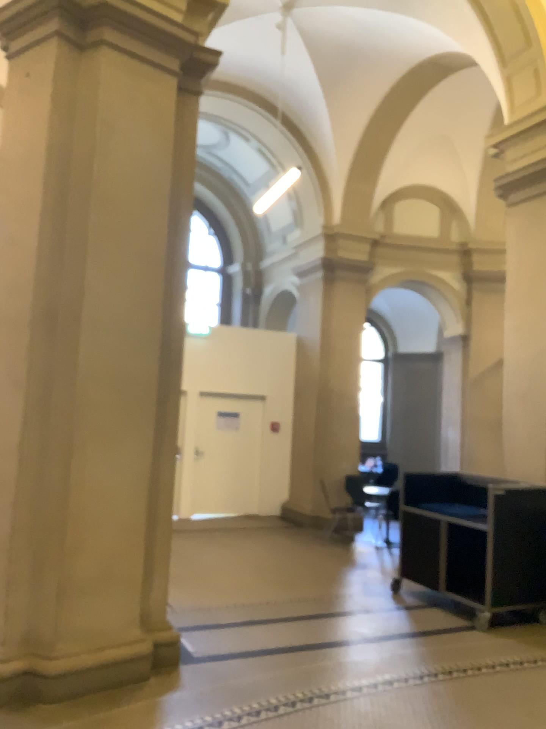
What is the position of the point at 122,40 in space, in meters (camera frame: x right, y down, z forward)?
(-0.96, -2.03, 3.93)

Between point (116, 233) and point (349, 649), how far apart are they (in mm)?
3284

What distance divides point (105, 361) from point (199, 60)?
2.26 metres

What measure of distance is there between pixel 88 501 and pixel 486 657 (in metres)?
2.99

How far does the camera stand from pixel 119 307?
12.8ft

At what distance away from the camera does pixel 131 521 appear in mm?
3916

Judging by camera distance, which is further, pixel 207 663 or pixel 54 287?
pixel 207 663

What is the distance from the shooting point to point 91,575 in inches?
146

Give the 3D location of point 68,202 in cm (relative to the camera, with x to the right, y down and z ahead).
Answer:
(-125, -95, 378)

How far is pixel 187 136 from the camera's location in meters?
4.37

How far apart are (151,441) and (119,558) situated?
744mm

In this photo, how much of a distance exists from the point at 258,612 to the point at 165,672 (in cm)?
121

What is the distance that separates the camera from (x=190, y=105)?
4.44 metres

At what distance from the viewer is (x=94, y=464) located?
376cm

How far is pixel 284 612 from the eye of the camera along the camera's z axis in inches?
196

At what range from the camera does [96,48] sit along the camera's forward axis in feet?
12.7

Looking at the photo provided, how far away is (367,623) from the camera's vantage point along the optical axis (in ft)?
16.0

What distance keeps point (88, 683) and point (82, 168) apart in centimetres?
307

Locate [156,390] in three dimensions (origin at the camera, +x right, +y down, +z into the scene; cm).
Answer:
(-75, 22, 401)
